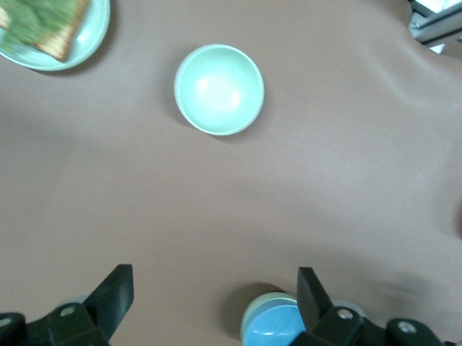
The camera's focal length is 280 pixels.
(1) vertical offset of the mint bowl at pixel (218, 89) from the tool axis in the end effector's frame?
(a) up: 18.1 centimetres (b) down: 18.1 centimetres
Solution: (a)
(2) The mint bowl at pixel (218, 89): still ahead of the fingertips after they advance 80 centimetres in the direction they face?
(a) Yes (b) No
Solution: (b)
